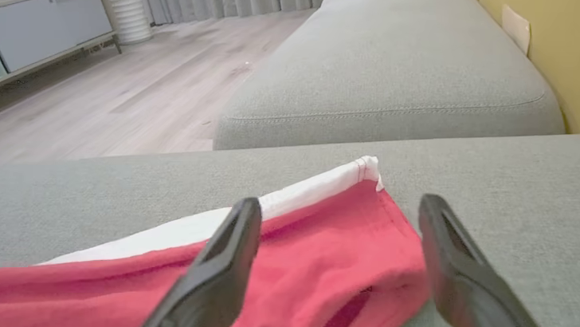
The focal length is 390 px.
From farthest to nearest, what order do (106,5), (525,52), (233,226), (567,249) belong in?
(106,5), (525,52), (567,249), (233,226)

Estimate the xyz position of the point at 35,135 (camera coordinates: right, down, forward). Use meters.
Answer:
(-1.109, -0.122, 1.833)

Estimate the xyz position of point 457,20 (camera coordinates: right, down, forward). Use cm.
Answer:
(38.9, -33.4, 88.3)

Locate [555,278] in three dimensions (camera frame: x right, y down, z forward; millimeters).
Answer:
(154, 67, 208)

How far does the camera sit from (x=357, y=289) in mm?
185

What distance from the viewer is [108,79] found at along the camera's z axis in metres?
2.51

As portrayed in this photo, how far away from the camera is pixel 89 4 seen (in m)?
2.85

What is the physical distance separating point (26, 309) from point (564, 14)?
29.29 inches

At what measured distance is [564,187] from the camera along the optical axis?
0.922 ft

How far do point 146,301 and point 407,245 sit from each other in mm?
152

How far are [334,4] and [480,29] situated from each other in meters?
0.62

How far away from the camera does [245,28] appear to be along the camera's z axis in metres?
3.29

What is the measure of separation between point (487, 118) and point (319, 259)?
1.423 feet

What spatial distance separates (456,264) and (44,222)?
0.39 m

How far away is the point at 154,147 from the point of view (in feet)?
4.84

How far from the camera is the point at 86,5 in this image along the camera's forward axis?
9.272 feet

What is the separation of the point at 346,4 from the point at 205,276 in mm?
1278

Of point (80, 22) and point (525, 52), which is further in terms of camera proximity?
point (80, 22)

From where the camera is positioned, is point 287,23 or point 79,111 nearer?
point 79,111

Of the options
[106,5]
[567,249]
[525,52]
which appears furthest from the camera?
[106,5]

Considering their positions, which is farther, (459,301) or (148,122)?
(148,122)

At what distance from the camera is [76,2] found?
9.007 feet

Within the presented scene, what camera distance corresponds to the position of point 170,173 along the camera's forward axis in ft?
1.37
